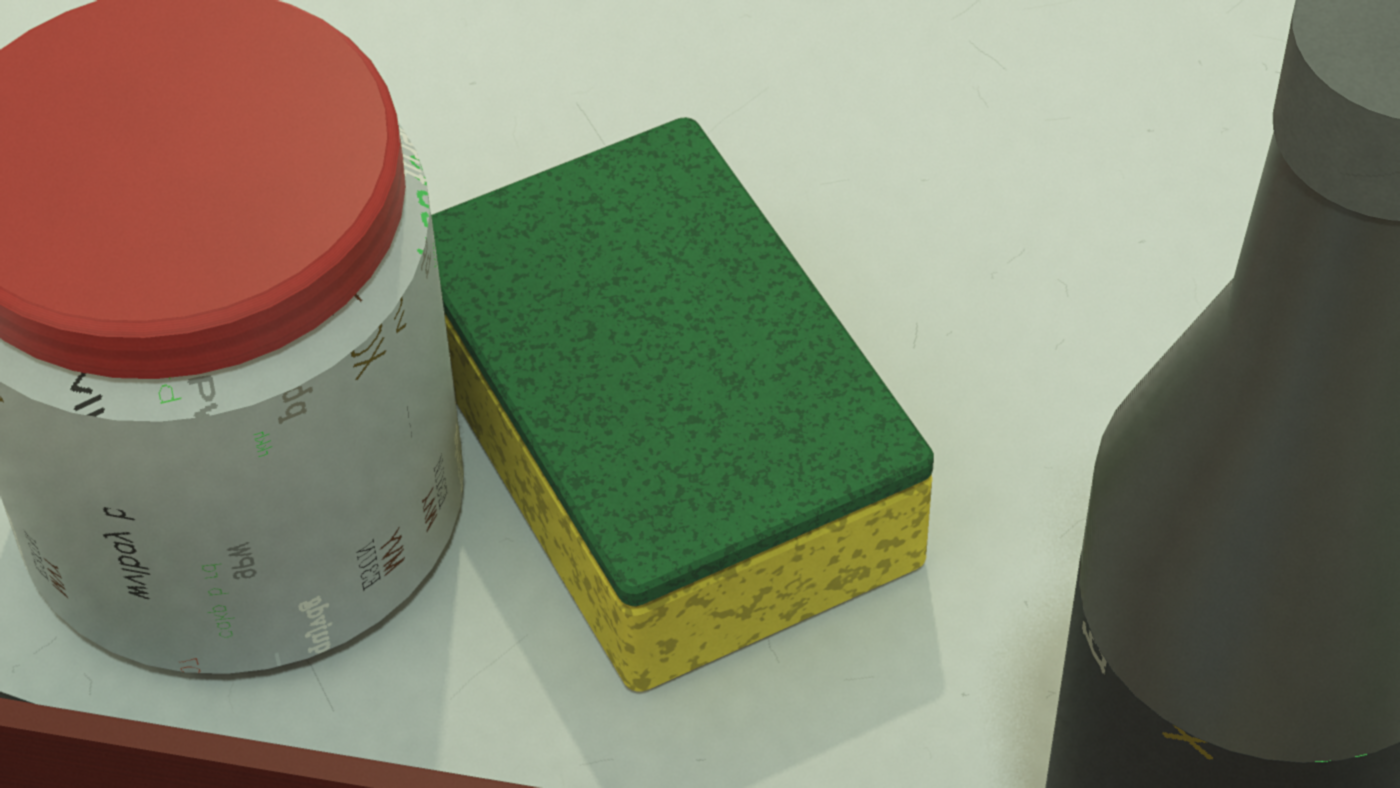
**Question:** How much distance lies between pixel (577, 699) and the sponge located at (675, 403), point to point?
(A) 114 millimetres
(B) 59 millimetres
(C) 31 millimetres
(D) 219 millimetres
**Answer:** B

**Question:** Could you check which is nearer to the camera, pixel (574, 228) or the jar located at (217, 334)?
(A) the jar located at (217, 334)
(B) pixel (574, 228)
**Answer:** A

**Question:** Report the depth value at the sponge located at (675, 403).
(A) 562 millimetres
(B) 265 millimetres
(C) 125 millimetres
**Answer:** A

**Question:** How far off is the jar located at (217, 334) from pixel (103, 629)?
(A) 143 millimetres
(B) 40 millimetres
(C) 61 millimetres
(D) 93 millimetres
**Answer:** D

**Question:** How much distance separates the camera from pixel (877, 164)?
(A) 647 millimetres
(B) 338 millimetres
**Answer:** A

**Question:** Is pixel (192, 762) located more distant from the camera compared to pixel (103, 629)?
(A) No
(B) Yes
**Answer:** A

